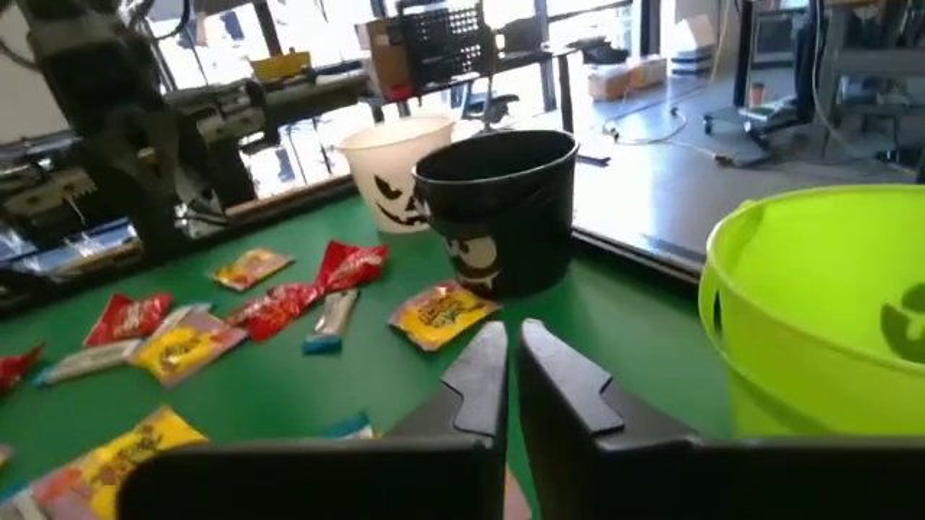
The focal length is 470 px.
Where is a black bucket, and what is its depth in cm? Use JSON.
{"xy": [496, 181], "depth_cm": 35.0}
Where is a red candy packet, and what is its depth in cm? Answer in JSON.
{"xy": [130, 318], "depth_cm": 49.6}
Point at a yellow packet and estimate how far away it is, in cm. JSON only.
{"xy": [444, 309], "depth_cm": 40.3}
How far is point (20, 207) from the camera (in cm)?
29.8
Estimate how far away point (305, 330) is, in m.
0.43
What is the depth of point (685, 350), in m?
0.32
